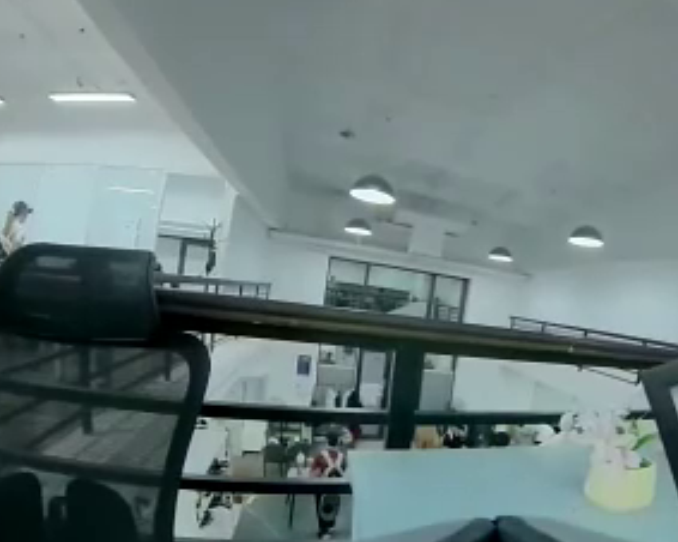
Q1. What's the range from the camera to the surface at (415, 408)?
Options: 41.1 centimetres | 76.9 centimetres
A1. 76.9 centimetres

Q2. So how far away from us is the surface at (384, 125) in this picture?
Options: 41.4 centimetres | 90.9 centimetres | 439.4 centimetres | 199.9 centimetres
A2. 439.4 centimetres

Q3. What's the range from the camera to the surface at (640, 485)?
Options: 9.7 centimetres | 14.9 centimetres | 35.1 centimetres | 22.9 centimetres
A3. 35.1 centimetres

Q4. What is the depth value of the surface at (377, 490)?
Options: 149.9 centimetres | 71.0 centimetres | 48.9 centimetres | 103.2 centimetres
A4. 48.9 centimetres

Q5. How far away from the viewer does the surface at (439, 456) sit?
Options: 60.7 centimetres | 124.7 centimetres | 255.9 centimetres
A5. 60.7 centimetres

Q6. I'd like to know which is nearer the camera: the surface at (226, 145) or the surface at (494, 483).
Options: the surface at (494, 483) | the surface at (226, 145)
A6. the surface at (494, 483)

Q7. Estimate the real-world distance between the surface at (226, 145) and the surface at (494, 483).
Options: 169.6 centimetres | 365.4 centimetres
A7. 365.4 centimetres

